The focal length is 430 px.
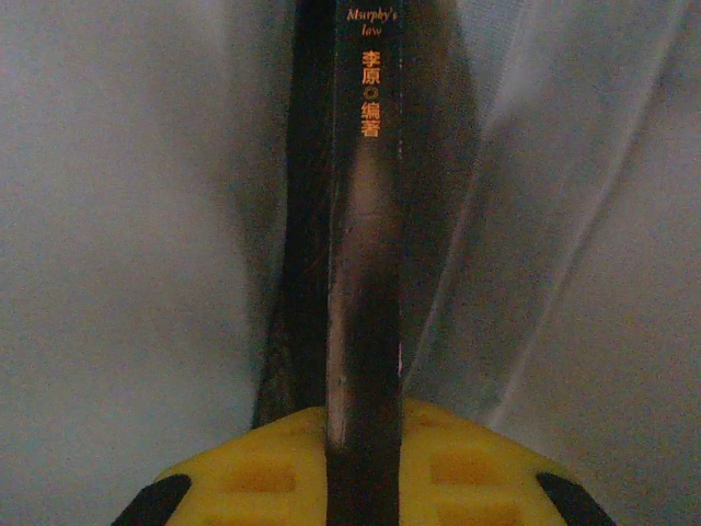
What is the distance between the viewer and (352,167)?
64mm

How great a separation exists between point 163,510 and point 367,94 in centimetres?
6.4

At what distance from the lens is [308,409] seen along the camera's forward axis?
0.086m

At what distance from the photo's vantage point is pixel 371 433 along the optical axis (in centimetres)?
6.2

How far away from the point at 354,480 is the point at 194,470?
2.4 cm

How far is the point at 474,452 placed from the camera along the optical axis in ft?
0.218

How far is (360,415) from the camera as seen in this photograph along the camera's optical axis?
6.2cm

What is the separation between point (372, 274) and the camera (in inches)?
2.46

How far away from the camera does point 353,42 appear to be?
66 mm

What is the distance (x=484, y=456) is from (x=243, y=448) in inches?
1.50

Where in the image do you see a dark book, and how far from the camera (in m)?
[364, 275], 0.062 m

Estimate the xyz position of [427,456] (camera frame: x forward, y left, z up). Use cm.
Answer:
(6.7, -1.2, -2.9)

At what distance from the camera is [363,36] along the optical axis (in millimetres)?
66

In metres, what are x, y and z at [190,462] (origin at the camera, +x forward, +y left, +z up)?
(0.067, 0.025, -0.030)
